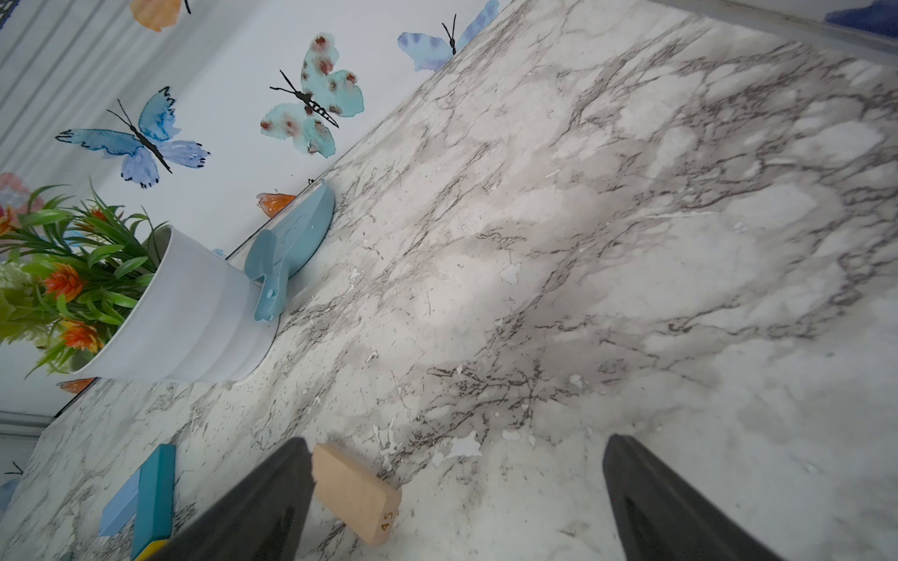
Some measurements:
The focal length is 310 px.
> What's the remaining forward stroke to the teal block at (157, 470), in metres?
0.135 metres
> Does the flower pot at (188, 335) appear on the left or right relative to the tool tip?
left
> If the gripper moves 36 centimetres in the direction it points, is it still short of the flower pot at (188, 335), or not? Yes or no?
no
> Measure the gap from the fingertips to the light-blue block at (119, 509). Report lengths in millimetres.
438 millimetres
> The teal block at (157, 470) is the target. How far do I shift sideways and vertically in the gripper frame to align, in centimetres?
left 29.5 centimetres / down 21.2 centimetres
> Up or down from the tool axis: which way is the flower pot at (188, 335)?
down
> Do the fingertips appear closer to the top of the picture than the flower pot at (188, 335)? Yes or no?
no
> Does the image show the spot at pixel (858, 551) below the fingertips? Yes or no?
yes
